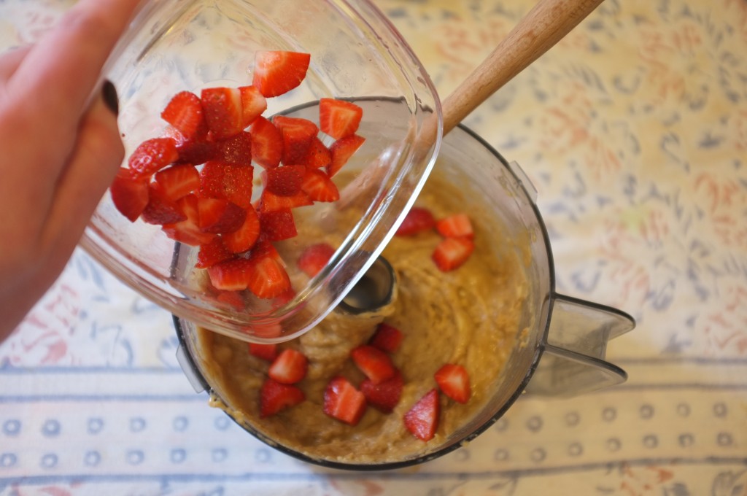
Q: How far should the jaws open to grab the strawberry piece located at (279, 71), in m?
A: Something like 0.017 metres.
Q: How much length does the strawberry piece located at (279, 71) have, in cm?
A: Approximately 2.5 centimetres.
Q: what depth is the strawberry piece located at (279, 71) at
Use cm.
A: About 34.3 centimetres.
